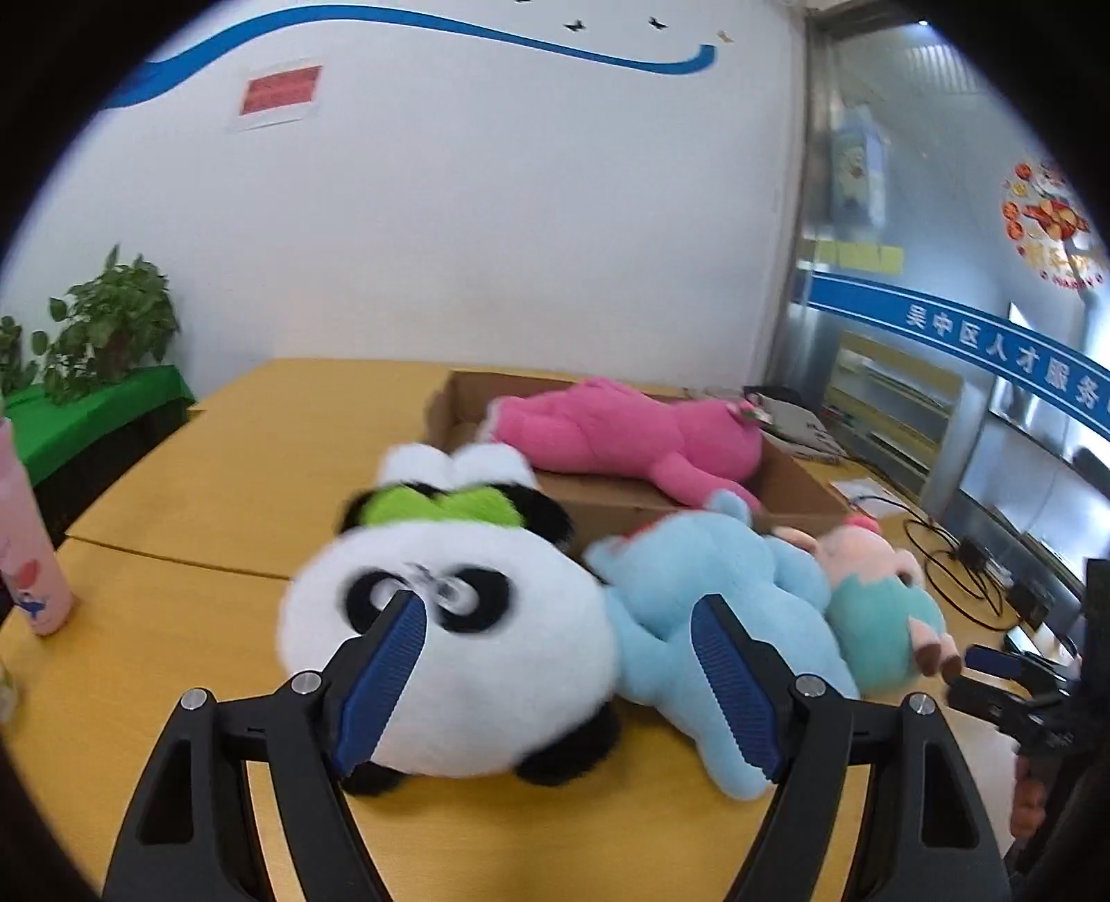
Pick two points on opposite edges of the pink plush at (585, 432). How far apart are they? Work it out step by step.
True size ≈ 34.7 cm
Edges: (487, 416), (760, 461)
Size in pixels = √((760 - 487)² + (461 - 416)²) = 277 px
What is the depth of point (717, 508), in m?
0.32
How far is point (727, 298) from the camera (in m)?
1.02
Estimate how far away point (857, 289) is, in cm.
81.2
